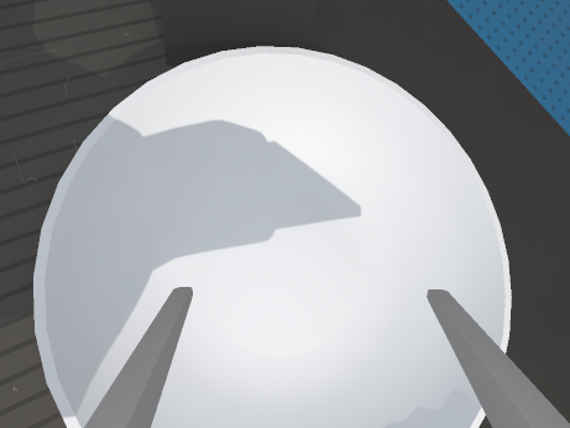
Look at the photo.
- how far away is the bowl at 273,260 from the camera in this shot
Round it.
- 17 cm
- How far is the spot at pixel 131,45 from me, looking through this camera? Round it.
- 17 cm
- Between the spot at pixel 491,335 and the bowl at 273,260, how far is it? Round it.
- 9 cm
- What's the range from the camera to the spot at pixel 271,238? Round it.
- 17 cm
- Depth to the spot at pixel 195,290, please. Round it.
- 15 cm
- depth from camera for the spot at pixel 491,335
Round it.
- 15 cm
